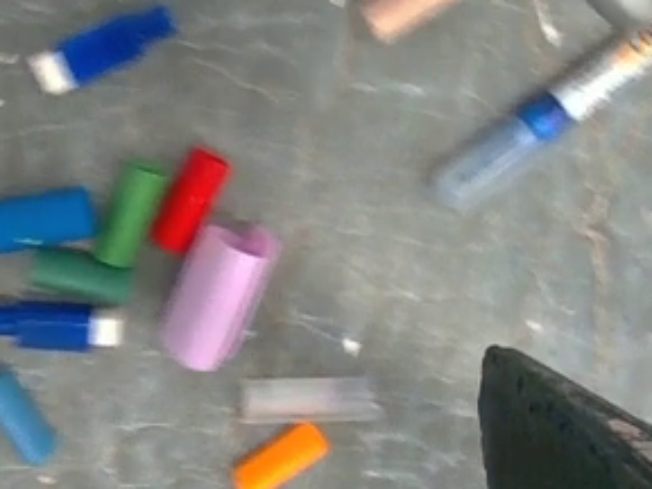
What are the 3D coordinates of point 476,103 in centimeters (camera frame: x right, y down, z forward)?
(4.3, -4.2, 29.7)

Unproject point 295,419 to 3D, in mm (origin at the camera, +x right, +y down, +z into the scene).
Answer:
(-11, 55, 310)

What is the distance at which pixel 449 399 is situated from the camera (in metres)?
0.321

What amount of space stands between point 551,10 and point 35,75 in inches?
5.95

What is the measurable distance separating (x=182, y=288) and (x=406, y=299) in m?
0.071

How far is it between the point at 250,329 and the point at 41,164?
0.081 meters

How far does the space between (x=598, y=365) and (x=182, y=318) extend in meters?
0.136

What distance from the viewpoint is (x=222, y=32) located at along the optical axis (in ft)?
0.921

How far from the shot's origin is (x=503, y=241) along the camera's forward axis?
310 millimetres

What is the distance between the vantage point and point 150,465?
311 mm

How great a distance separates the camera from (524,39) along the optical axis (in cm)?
29.5

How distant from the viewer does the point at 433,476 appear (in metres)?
0.327

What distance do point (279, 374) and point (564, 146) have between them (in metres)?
0.111

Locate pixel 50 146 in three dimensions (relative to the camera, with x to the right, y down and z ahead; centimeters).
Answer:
(-8.1, -2.9, 28.1)

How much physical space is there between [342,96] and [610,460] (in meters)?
0.199

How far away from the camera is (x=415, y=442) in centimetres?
32.3

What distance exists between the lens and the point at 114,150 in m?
0.284

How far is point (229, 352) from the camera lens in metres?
0.292
